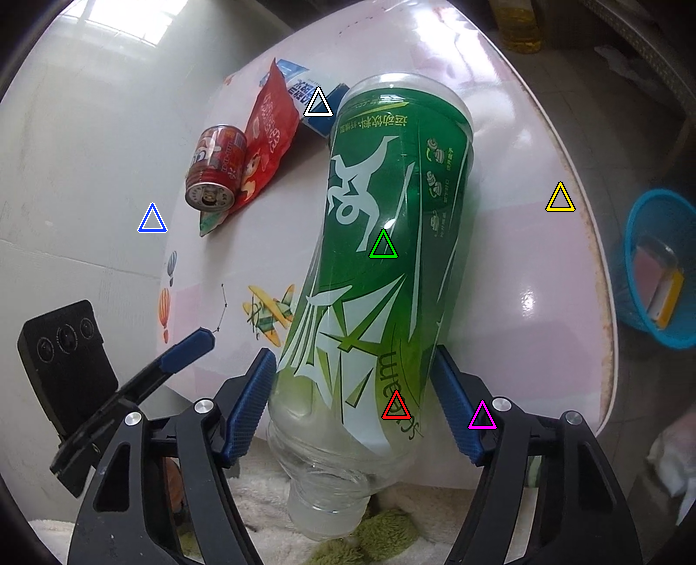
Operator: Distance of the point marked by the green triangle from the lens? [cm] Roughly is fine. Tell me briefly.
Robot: Estimated at 8 cm.
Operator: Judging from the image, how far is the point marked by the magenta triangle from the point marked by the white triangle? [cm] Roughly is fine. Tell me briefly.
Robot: Straight line: 23 cm.
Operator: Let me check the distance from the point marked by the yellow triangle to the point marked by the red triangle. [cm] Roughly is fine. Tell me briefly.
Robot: Around 13 cm, point to point.
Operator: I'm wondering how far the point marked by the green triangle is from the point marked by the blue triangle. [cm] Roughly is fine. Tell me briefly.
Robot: roughly 59 cm
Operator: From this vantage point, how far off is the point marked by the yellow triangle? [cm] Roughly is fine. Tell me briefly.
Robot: It's 10 cm away.
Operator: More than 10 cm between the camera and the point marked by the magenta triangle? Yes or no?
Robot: No
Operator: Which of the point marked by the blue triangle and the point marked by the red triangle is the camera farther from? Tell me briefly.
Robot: The point marked by the blue triangle is the more distant one.
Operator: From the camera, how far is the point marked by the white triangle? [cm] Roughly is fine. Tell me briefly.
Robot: Looks like 18 cm.
